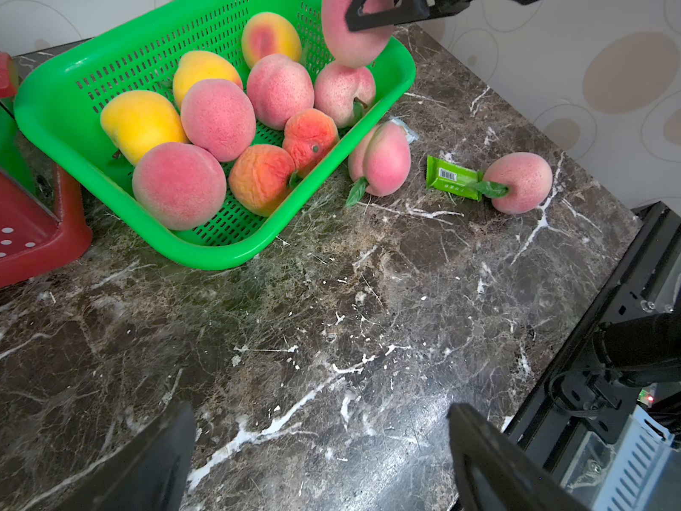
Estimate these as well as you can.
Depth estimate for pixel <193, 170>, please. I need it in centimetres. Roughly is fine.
25 centimetres
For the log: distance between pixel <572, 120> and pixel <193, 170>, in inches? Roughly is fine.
26 inches
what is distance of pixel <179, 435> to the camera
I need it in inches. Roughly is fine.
3 inches
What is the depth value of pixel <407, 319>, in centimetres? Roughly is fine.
33 centimetres
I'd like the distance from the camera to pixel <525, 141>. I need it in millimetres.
515 millimetres
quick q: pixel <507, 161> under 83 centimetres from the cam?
yes
